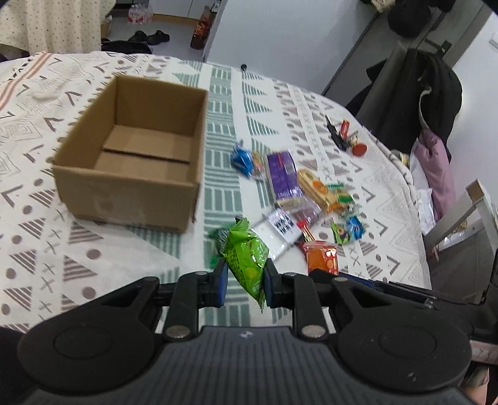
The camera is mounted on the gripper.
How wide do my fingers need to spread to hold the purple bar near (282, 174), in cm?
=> Around 4.6 cm
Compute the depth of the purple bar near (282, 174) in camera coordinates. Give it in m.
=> Around 0.377 m
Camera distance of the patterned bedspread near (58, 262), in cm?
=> Around 20.5 cm
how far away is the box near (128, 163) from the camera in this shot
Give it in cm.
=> Around 31.3 cm
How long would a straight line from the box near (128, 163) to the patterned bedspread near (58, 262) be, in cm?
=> Around 17.8 cm
